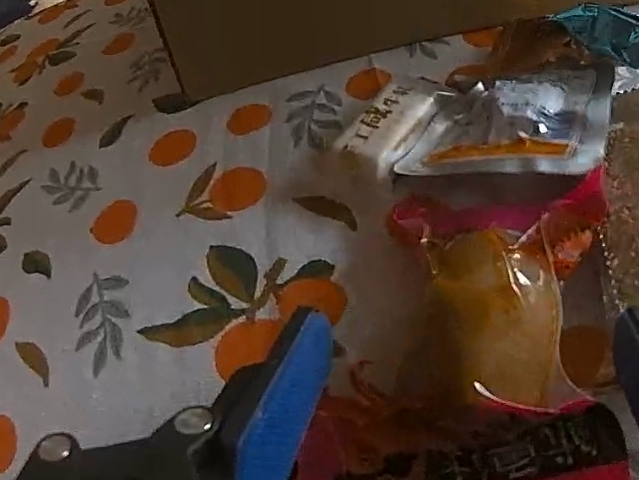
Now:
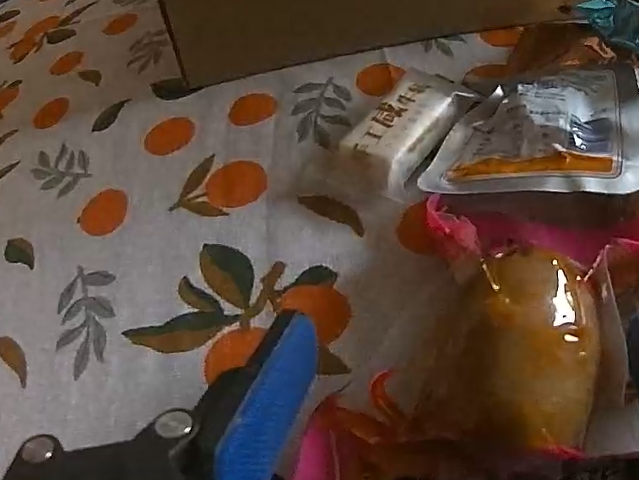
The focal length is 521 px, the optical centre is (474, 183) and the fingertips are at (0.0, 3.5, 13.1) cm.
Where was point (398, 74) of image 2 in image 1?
[385, 78]
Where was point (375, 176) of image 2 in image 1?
[364, 174]
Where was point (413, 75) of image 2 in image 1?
[398, 79]
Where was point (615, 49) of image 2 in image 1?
[593, 53]
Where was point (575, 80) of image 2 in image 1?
[552, 78]
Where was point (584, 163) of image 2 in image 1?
[542, 147]
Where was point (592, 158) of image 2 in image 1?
[552, 143]
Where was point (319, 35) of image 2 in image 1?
[309, 46]
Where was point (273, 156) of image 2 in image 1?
[270, 161]
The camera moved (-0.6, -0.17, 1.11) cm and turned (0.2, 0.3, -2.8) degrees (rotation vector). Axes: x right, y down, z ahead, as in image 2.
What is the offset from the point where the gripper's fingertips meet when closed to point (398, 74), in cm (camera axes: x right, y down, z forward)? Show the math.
Match in image 1: (385, 78)
Lens distortion: too large to triangulate
Depth by eye ~ 20.0 cm
Right of the camera = (x - centre x) * depth / focal length = (398 - 474) * 20.0 / 521 = -2.9 cm
Down from the camera = (y - centre y) * depth / focal length = (74 - 183) * 20.0 / 521 = -4.2 cm
Offset = (right, down, depth) - fingertips = (-2.9, -4.2, 20.0) - (0.0, 3.5, 13.1) = (-2.9, -7.7, 6.9) cm
Is that point where the fingertips would close? no
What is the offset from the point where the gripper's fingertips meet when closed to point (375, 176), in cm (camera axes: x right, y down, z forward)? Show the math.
Match in image 1: (364, 174)
Lens distortion: small
Without the rotation = (364, 174) rotated by (-0.2, -0.3, 2.8) degrees = (362, 170)
Parallax in x = 362 - 375 = -13 px
Pixels from centre = 362 - 474 = -112 px
Depth = (focal length * move right - pixels from centre * move ahead) / parallax = (521 * (-0.6) - (-112) * 1.11) / (-13) = (-312.6 - (-124.32)) / (-13) = -188.28 / (-13) = 14.5 cm
Right of the camera = (x - centre x) * depth / focal length = (375 - 474) * 14.5 / 521 = -2.8 cm
Down from the camera = (y - centre y) * depth / focal length = (176 - 183) * 14.5 / 521 = -0.2 cm
Offset = (right, down, depth) - fingertips = (-2.8, -0.2, 14.5) - (0.0, 3.5, 13.1) = (-2.8, -3.7, 1.4) cm
Is that point where the fingertips would close? no
